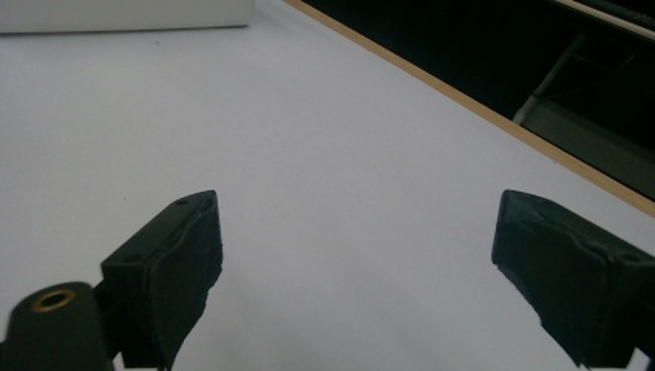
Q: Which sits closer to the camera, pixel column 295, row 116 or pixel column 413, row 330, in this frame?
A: pixel column 413, row 330
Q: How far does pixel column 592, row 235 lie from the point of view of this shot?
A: 6.9 cm
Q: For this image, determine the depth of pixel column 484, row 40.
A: 170.0 cm
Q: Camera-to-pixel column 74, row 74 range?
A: 26.0 cm
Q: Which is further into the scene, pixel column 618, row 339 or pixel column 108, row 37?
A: pixel column 108, row 37
